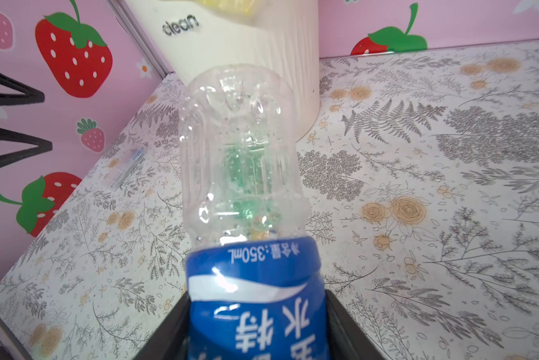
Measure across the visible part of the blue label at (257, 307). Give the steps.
True size ≈ 4.7 cm
Edges: (190, 309), (325, 306)
Apparent size = √((325 − 190)² + (309 − 306)²) = 135 px
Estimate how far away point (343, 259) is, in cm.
27.5
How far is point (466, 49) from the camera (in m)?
0.391
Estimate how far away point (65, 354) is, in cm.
32.7
